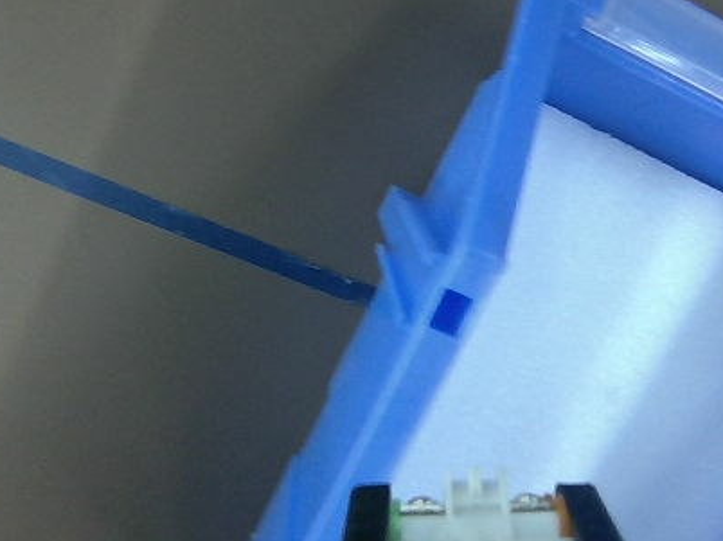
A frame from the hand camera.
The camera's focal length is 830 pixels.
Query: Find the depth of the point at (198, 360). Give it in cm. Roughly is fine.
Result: roughly 34 centimeters
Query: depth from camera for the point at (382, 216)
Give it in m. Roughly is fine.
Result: roughly 0.32 meters
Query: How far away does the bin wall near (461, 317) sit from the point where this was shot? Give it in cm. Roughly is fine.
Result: roughly 20 centimeters
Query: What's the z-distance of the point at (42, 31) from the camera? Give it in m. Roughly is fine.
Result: roughly 0.30 meters
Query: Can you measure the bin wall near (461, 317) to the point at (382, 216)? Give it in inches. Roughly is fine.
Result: roughly 5 inches
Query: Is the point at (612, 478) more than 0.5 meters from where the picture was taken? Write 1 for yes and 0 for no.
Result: 0
